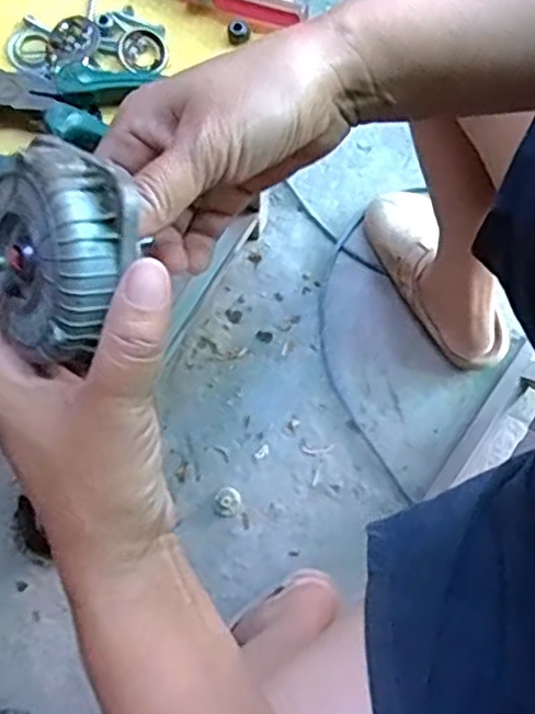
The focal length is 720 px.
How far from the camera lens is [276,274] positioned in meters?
0.895

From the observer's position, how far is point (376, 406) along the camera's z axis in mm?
849

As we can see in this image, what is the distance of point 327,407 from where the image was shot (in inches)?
33.56

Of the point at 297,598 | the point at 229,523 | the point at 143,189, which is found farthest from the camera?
the point at 229,523

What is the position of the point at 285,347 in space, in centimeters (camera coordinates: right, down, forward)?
(2.2, -1.2, 87.3)

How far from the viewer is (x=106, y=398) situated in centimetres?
25.9

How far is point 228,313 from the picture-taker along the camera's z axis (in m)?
0.884

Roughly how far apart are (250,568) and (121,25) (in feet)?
1.941

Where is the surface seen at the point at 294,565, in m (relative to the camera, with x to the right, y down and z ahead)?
(0.031, 0.231, 0.829)

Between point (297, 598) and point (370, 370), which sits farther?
point (370, 370)

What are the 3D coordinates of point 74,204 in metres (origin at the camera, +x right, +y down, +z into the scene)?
(-0.066, -0.052, 0.248)

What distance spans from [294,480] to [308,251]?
0.924ft

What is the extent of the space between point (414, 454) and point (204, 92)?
63.0cm

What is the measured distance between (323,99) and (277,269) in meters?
0.621

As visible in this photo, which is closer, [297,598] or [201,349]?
[297,598]

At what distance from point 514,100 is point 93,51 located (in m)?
0.295

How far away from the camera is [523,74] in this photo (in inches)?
11.46

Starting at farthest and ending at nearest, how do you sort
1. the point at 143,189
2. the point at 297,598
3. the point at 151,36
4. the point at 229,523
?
1. the point at 229,523
2. the point at 297,598
3. the point at 151,36
4. the point at 143,189

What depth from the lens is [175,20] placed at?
0.480 metres

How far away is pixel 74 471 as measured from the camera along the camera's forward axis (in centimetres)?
27.0

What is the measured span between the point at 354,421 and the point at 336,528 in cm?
12.0

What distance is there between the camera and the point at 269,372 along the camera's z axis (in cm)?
86.7

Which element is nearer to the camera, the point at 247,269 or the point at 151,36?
the point at 151,36
